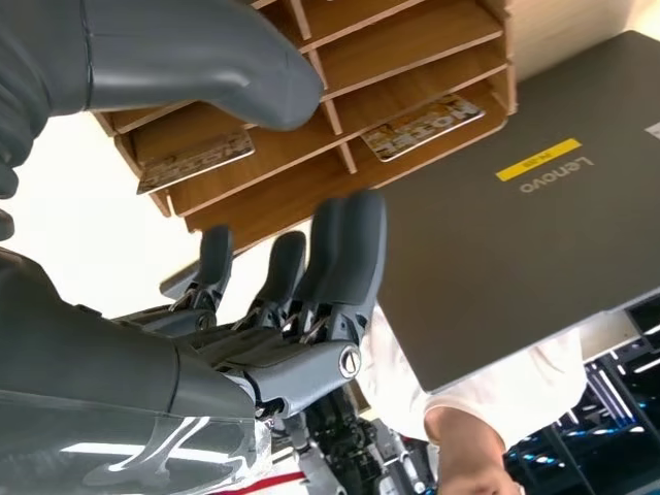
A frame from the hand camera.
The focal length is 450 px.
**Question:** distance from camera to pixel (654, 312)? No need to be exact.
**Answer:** 234 cm

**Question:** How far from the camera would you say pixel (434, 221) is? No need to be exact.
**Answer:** 37 cm

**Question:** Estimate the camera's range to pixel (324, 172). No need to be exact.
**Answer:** 27 cm

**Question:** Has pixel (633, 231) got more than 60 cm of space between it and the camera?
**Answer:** no

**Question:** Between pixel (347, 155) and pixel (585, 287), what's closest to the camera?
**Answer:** pixel (347, 155)

